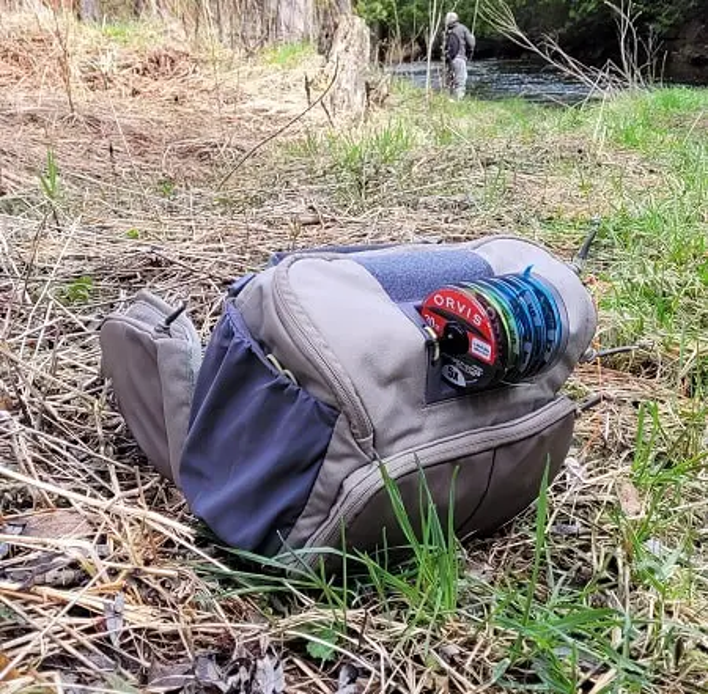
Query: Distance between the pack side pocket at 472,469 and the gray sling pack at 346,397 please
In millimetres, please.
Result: 134
